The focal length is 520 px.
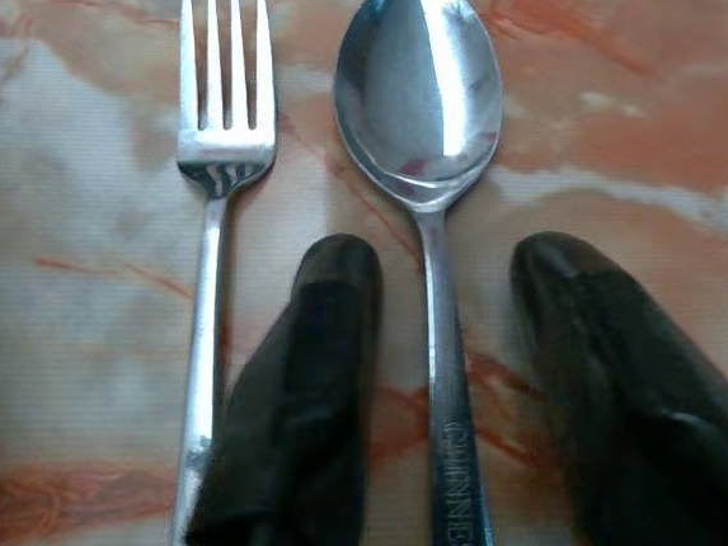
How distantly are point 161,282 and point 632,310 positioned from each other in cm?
8.9

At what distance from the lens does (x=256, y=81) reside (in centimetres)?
13.2

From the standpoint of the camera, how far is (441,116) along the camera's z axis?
0.121 metres

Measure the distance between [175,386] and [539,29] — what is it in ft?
0.463

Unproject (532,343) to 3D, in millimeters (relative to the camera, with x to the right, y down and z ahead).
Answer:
(32, 13, 97)

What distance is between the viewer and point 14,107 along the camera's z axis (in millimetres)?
127

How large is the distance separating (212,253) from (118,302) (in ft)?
0.072

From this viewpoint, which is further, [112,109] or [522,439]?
[112,109]

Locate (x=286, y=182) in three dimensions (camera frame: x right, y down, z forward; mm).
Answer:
(-18, -22, 120)

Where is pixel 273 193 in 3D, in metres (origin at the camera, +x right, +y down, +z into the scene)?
(-0.021, -0.019, 0.119)

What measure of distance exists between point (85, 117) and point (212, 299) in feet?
0.210

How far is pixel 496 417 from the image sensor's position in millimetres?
97

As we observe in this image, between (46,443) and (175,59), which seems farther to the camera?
(175,59)

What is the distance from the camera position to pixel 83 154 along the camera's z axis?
122 mm

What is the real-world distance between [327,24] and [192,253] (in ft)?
0.263

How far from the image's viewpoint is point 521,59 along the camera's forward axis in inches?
5.65

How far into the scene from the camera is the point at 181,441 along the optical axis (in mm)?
95

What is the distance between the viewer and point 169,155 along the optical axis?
12.3cm

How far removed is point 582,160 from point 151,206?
0.349 ft

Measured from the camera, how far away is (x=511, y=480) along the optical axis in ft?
0.301
